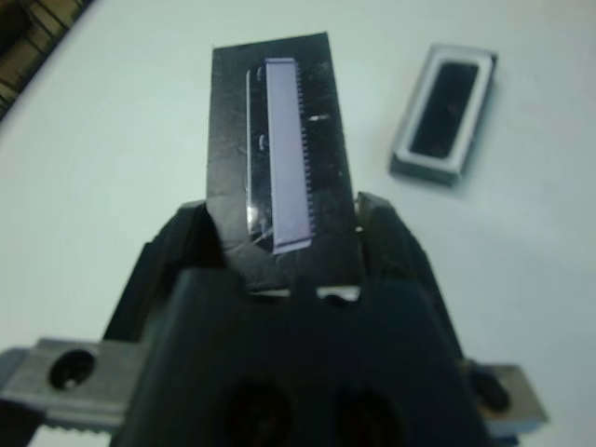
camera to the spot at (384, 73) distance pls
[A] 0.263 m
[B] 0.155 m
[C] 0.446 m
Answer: A
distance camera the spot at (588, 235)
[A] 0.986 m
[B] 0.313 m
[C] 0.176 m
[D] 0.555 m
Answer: C
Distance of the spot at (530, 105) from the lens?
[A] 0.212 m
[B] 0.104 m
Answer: A
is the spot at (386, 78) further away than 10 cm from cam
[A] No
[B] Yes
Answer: B
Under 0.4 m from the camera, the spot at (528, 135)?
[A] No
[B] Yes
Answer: B
